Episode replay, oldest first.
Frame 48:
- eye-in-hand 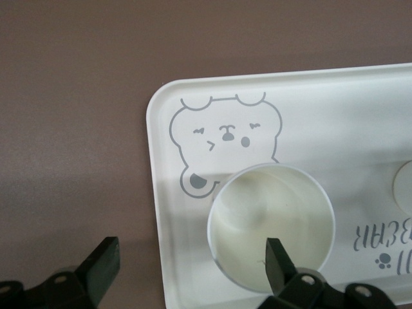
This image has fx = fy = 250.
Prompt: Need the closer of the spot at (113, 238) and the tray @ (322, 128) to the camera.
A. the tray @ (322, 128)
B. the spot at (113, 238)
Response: B

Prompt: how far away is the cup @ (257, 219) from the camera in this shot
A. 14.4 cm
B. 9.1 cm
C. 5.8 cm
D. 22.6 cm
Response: D

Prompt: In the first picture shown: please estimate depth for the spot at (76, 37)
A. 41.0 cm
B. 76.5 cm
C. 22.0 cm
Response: C

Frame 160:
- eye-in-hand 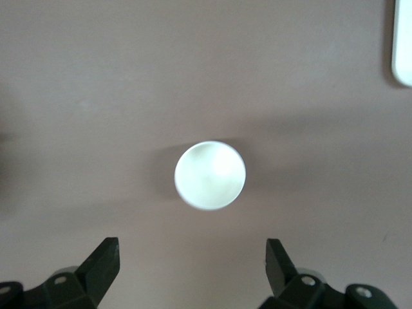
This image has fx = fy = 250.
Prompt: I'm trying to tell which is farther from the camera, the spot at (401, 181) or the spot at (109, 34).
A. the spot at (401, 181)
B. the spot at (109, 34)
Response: A

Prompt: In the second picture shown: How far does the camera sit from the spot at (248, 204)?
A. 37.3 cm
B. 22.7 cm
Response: A

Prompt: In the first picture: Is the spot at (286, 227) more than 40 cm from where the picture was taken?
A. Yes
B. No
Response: B

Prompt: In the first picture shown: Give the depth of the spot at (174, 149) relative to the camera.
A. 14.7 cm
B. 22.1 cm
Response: B

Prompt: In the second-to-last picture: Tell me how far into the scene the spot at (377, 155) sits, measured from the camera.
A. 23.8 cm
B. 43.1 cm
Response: A

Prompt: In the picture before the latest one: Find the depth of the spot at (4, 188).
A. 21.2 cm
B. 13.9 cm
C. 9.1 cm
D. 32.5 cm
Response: A

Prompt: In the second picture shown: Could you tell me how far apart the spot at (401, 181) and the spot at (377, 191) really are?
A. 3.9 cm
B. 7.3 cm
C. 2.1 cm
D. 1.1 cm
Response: A

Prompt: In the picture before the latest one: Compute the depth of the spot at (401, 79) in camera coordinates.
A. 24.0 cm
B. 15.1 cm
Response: A

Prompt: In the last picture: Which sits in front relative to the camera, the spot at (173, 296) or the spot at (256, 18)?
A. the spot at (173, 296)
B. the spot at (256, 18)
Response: B

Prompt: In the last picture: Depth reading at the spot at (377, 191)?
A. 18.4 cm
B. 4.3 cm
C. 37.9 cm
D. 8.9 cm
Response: C

